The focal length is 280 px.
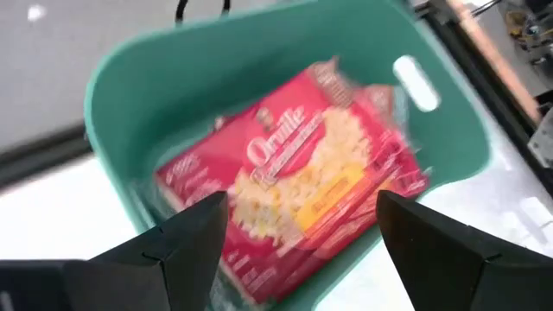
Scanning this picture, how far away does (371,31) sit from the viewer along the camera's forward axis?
0.27 metres

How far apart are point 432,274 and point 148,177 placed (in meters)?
0.20

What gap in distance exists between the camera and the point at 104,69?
0.428 ft

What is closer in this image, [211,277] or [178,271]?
[178,271]

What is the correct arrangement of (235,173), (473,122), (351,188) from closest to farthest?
(235,173)
(351,188)
(473,122)

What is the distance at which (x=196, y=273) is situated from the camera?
7.6cm

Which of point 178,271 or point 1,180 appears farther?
point 1,180

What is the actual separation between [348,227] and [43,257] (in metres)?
0.22

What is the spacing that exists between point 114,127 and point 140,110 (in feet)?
0.08

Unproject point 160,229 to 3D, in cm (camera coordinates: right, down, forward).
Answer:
(-3.1, 1.9, 7.3)

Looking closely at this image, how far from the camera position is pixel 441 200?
361mm

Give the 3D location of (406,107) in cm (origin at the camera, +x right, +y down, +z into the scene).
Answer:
(12.9, -5.1, 28.2)

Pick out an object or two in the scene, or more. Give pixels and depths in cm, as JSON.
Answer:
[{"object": "teal basket", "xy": [130, 95], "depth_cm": 15.5}]

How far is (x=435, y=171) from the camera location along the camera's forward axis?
26.1cm

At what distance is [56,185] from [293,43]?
22.1cm

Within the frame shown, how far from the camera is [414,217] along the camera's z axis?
81 millimetres

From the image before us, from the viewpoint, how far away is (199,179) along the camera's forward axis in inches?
7.24

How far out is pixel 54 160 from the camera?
0.21 metres
